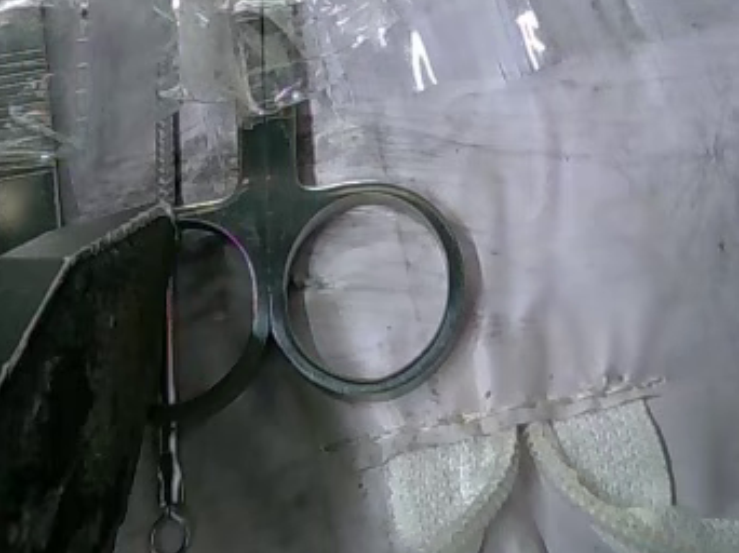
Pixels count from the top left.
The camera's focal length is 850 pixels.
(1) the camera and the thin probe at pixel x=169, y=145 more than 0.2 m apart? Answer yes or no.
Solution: no
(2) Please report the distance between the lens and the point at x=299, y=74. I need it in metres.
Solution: About 0.113 m from the camera.
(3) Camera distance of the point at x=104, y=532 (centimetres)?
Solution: The depth is 8.2 cm.
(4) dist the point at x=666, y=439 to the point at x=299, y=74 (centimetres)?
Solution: Best guess: 6.5 cm.
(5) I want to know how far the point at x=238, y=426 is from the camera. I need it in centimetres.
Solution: Approximately 9.5 cm.
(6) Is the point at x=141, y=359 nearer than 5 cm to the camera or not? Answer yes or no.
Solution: no
